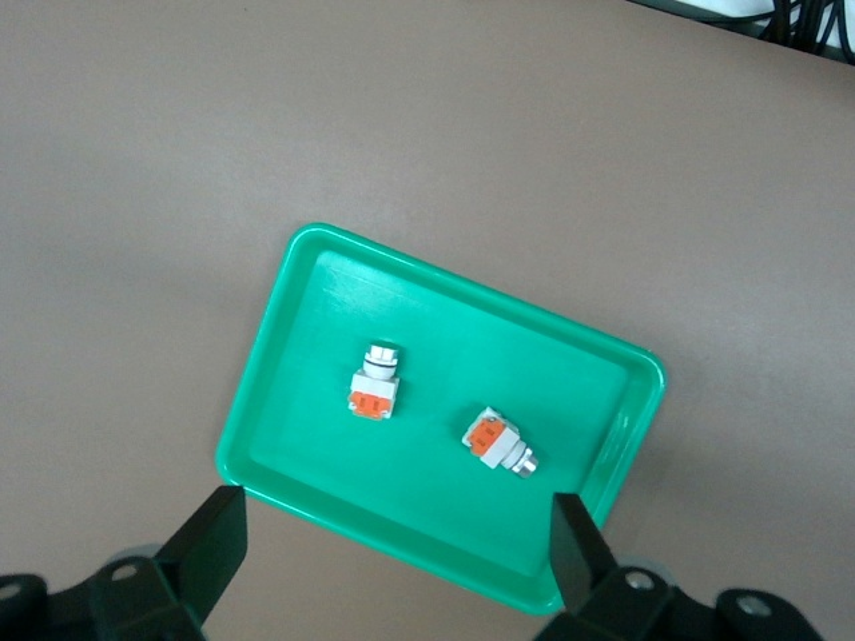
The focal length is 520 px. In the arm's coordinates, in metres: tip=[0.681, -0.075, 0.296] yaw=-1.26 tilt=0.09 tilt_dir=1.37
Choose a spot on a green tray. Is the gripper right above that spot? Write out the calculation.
Green tray: pixel (309, 349)
Where the gripper would land: (446, 380)
Error right in the image ≈ -0.124 m
Error up in the image ≈ 0.030 m
Image right, in the arm's axes = (cos(yaw), sin(yaw)) = (cos(-1.26), sin(-1.26)) = (0.306, -0.952)
Image up, in the arm's axes = (-sin(yaw), cos(yaw)) = (0.952, 0.306)
Move = error right · image right + error up · image up = -0.124 · (0.306, -0.952) + 0.030 · (0.952, 0.306) = (-0.009, 0.127) m
New position = tip + move = (0.681, -0.075) + (-0.009, 0.127) = (0.672, 0.052) m
Distance to move = √((-0.009)² + 0.127²) = 0.127 m
Lined up (within 0.02 m)? 0.127 ≥ 0.02, so no
